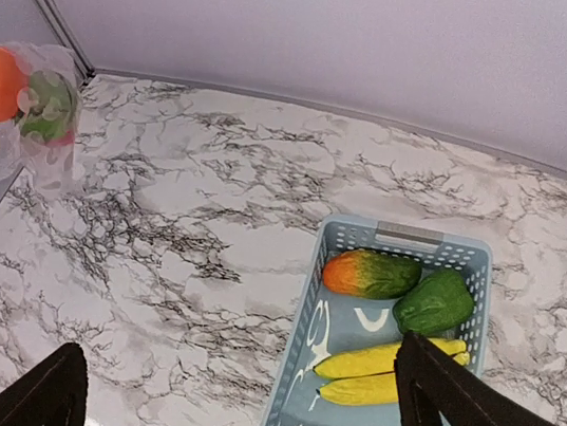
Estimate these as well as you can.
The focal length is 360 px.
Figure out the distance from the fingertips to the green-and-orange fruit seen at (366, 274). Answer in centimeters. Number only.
33.9
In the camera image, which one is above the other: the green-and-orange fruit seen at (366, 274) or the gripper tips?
the green-and-orange fruit seen at (366, 274)
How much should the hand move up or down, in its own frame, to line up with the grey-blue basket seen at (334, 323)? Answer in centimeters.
down: 25.4
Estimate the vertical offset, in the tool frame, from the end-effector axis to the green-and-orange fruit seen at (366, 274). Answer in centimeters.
down: 18.0
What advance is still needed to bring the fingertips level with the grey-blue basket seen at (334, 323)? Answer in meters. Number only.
0.236
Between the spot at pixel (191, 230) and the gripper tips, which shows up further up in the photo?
the spot at pixel (191, 230)
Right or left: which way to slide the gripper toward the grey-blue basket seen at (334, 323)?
right
